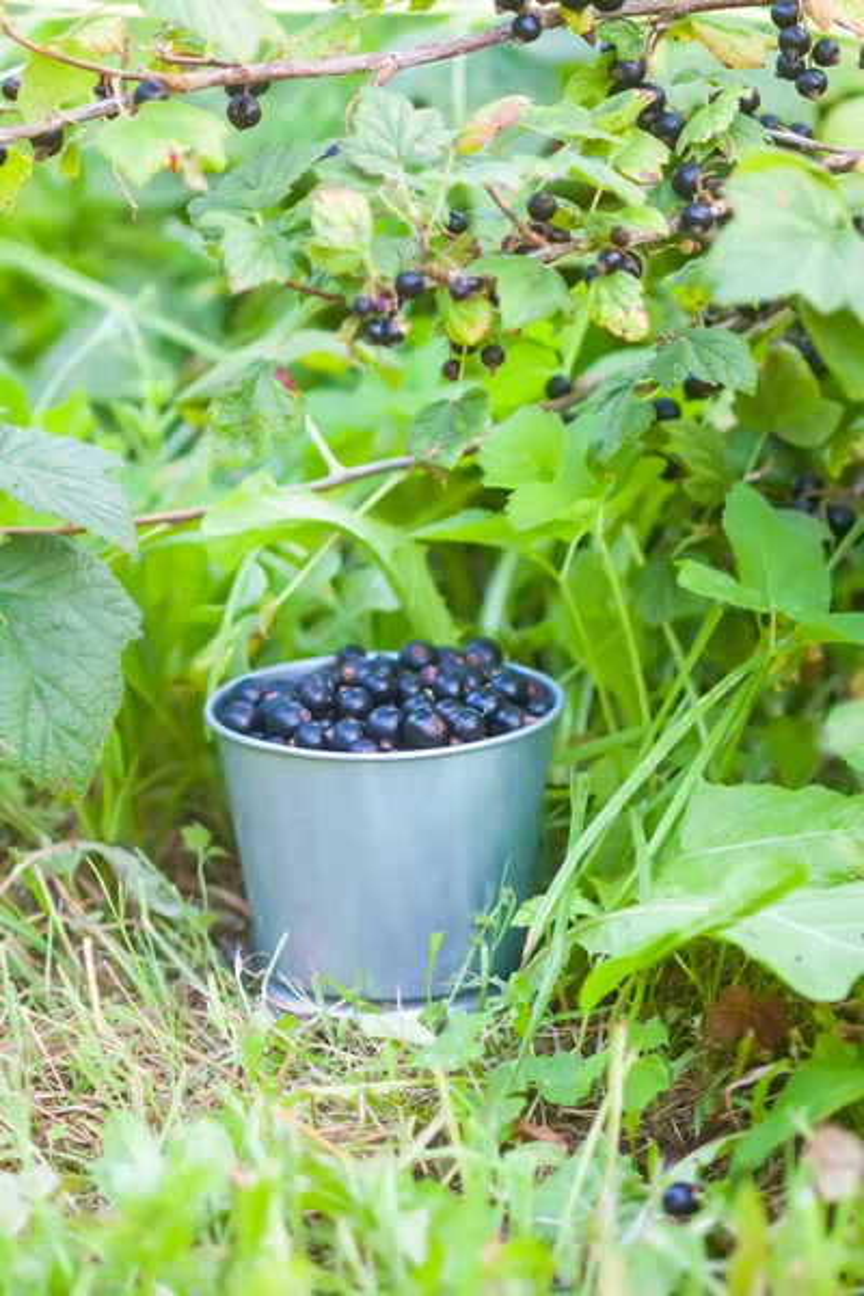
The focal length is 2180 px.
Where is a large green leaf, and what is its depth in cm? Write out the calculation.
Pixel: (327, 515)
Endpoints: (225, 497), (452, 623)
Apparent size = √((452 - 225)² + (623 - 497)²) = 260 px
Actual size ≈ 8.1 cm
Distance = focal length × actual size / apparent size = 2180 × 8.1 / 260 = 67.9 cm
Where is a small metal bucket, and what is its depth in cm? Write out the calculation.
Pixel: (383, 856)
Endpoints: (245, 873), (538, 834)
Apparent size = √((538 - 245)² + (873 - 834)²) = 296 px
Actual size ≈ 8.8 cm
Distance = focal length × actual size / apparent size = 2180 × 8.8 / 296 = 64.8 cm
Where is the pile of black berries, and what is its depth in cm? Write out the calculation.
Pixel: (392, 703)
Endpoints: (219, 716), (547, 690)
Apparent size = √((547 - 219)² + (716 - 690)²) = 329 px
Actual size ≈ 10.0 cm
Distance = focal length × actual size / apparent size = 2180 × 10.0 / 329 = 66.3 cm
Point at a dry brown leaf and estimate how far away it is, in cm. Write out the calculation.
Pixel: (746, 1018)
Endpoints: (707, 1016), (785, 1022)
Apparent size = √((785 - 707)² + (1022 - 1016)²) = 78 px
Actual size ≈ 2.1 cm
Distance = focal length × actual size / apparent size = 2180 × 2.1 / 78 = 58.7 cm
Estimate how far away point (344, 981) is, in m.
0.655
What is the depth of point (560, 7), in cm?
60.1
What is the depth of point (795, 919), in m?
0.563
